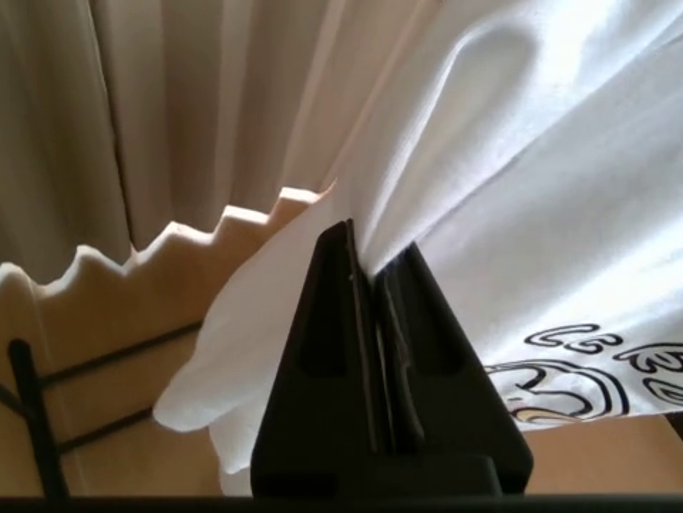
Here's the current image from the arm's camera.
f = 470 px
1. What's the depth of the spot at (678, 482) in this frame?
1.43 m
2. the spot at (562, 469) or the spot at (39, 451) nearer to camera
The spot at (39, 451)
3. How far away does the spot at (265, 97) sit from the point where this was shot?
0.95 m
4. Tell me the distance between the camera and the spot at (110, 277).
1.24 m
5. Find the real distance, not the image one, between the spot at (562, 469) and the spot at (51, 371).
1.41 m
